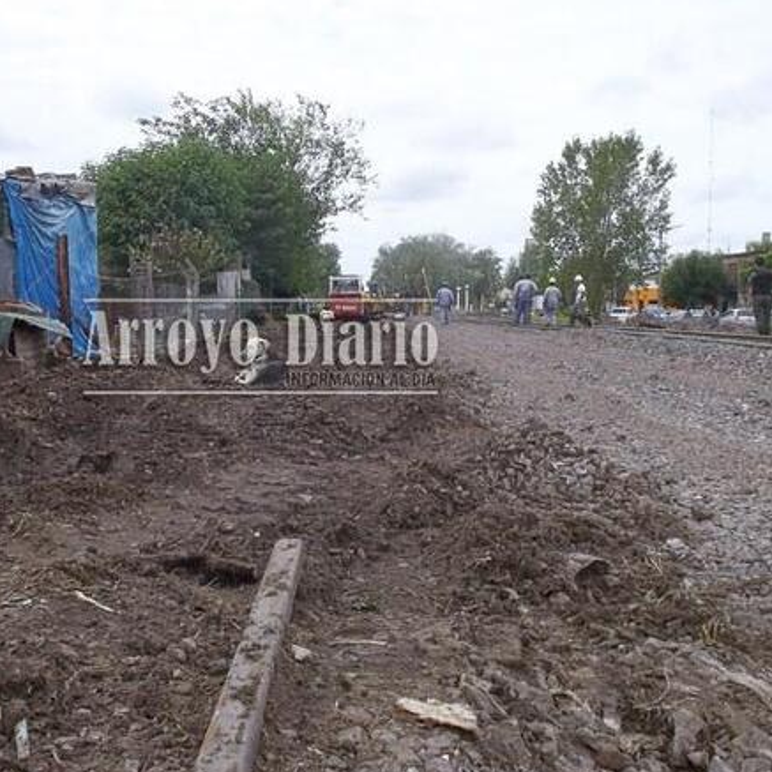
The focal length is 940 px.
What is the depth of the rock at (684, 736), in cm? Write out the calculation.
Edge pixels: (687, 708), (684, 766)
Physical size ~ 16.9 cm
Apparent size = sqrt((687 - 684)**2 + (766 - 708)**2) = 58 px
Depth = focal length * physical size / apparent size = 940 * 16.9 / 58 = 273.9 cm
